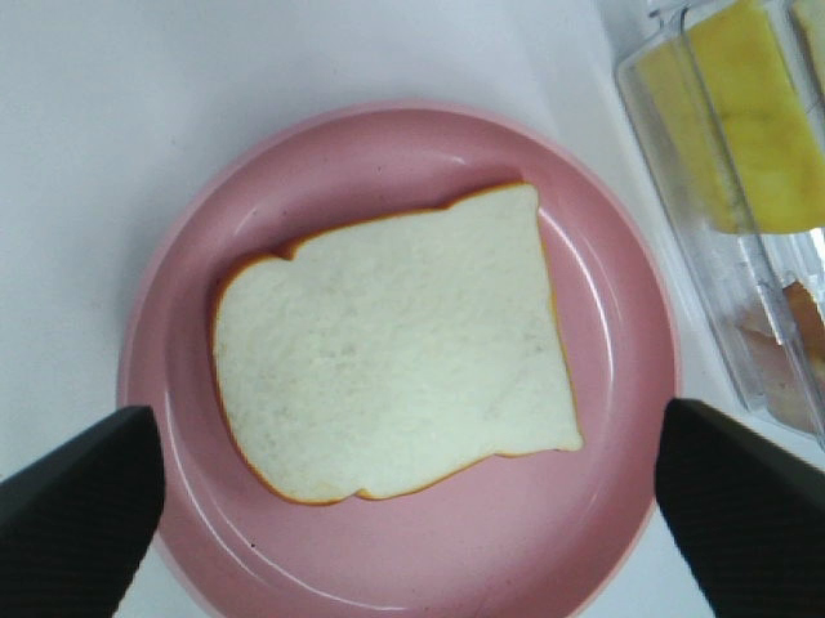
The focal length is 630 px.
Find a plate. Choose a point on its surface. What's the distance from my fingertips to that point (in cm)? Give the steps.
Where the fingertips would meet: pixel (409, 447), depth ~ 12.1 cm
Plate: pixel (520, 537), depth ~ 26.9 cm
Forward = object depth - fingertip depth = 26.9 - 12.1 = 14.8 cm
Right of the fingertips ~ 4.6 cm
Down from the fingertips ~ 7.6 cm
Straight-line distance = sqrt(forward**2 + right**2 + down**2) = sqrt(14.8**2 + 4.6**2 + 7.6**2) = 17.3 cm
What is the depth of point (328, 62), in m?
0.252
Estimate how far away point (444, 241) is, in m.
0.236
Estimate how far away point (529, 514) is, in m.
0.271
